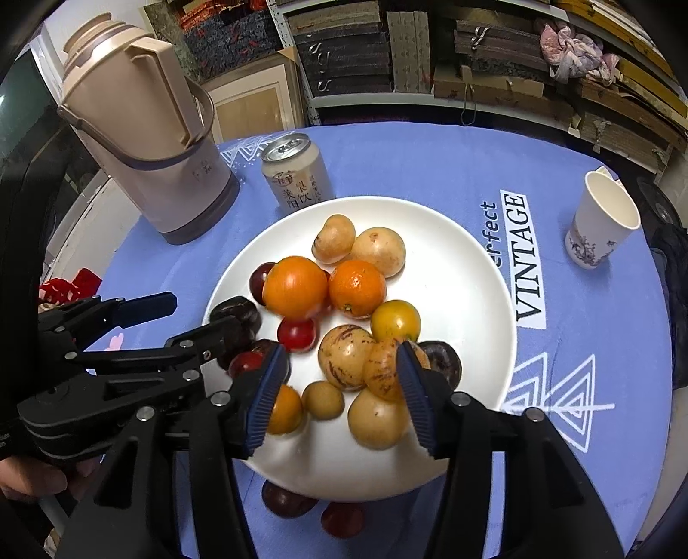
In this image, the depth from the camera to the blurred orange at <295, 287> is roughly 180 mm.
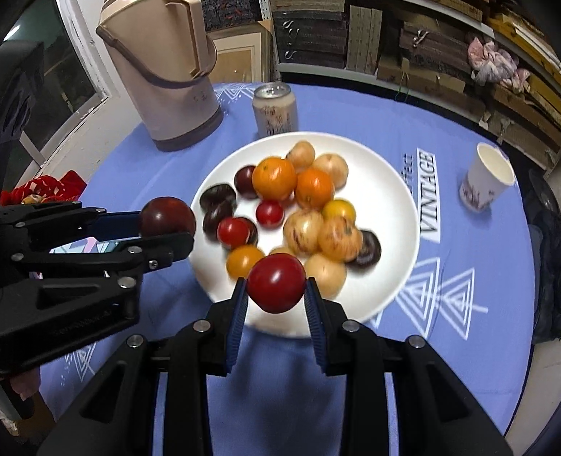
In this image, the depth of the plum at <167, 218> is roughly 126 mm.
